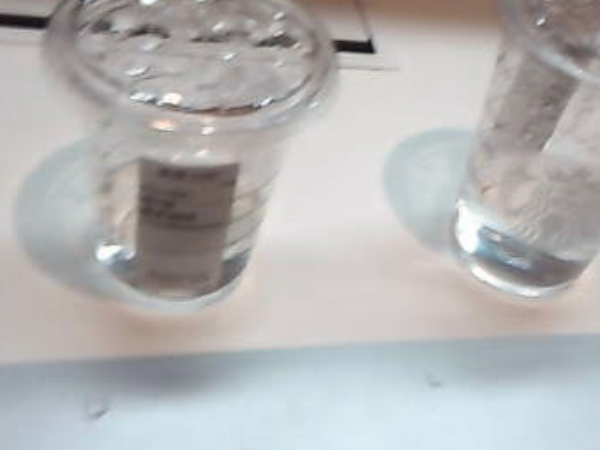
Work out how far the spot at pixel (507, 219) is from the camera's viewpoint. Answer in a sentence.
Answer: The spot at pixel (507, 219) appears at a camera distance of 33.4 centimeters.
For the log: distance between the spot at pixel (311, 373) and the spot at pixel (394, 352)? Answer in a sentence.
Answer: A straight line from the spot at pixel (311, 373) to the spot at pixel (394, 352) would be 3.4 centimeters long.
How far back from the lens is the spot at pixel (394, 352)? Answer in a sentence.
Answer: The distance from the camera to the spot at pixel (394, 352) is 29.9 centimeters.
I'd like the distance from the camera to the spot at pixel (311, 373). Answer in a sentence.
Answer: From the lens, the spot at pixel (311, 373) is about 28.7 centimeters away.
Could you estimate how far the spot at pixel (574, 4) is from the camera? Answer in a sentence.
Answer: The estimated depth of the spot at pixel (574, 4) from the camera is 29.8 centimeters.
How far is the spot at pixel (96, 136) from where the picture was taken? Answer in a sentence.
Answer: Measured from the camera, the spot at pixel (96, 136) is 26.3 centimeters away.
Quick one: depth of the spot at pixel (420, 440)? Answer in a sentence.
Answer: The spot at pixel (420, 440) appears at a camera distance of 27.5 centimeters.
